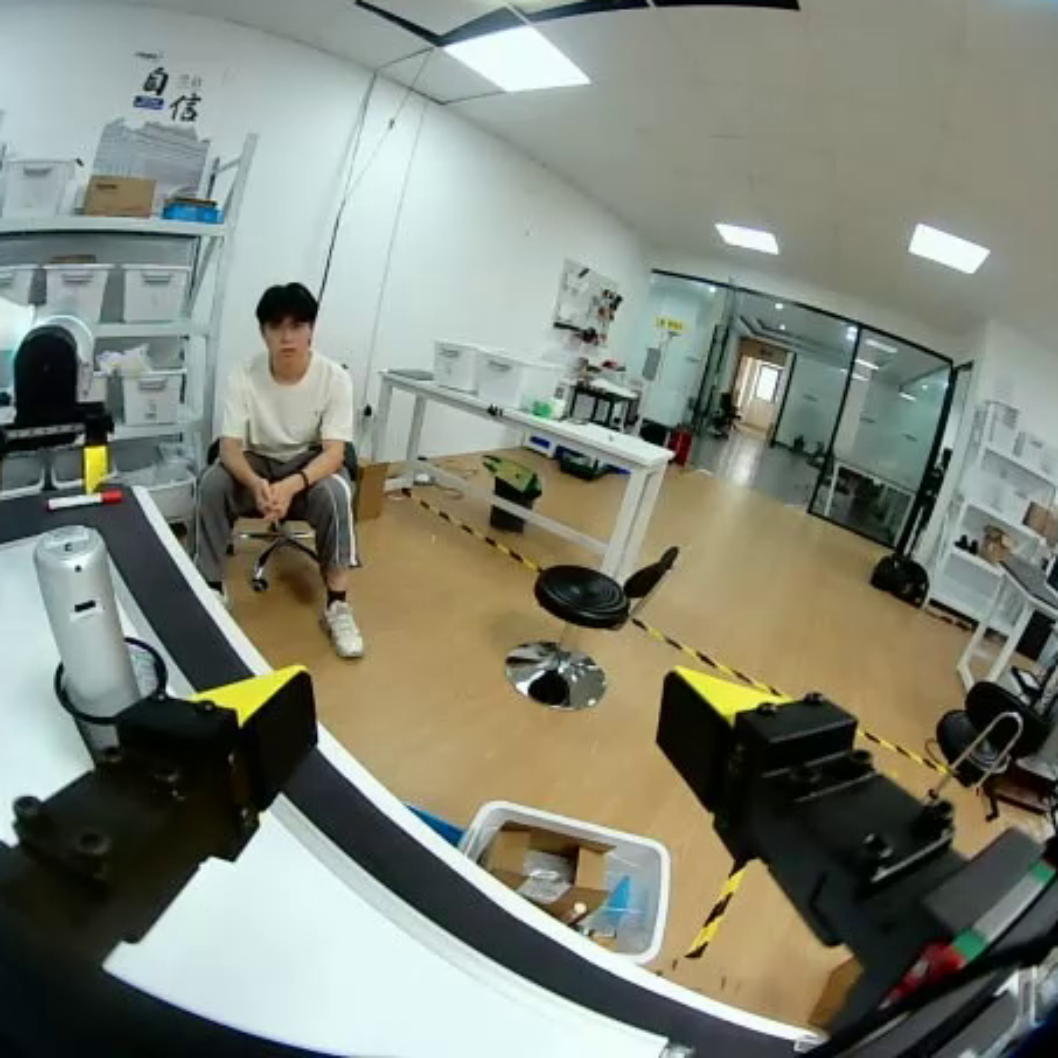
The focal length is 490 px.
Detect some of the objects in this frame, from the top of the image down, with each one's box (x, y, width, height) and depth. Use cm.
cardboard box: [84, 175, 72, 42]; 122.3 cm
white plastic bin: [121, 264, 68, 58]; 148.7 cm
white plastic bin: [434, 339, 47, 53]; 243.8 cm
white plastic bin: [121, 369, 64, 56]; 168.1 cm
white table: [374, 371, 299, 208]; 189.7 cm
black office chair: [206, 439, 154, 154]; 211.8 cm
black office chair: [504, 547, 176, 163]; 168.8 cm
white plastic bin: [460, 801, 210, 164]; 76.1 cm
cardboard box: [481, 824, 129, 99]; 69.6 cm

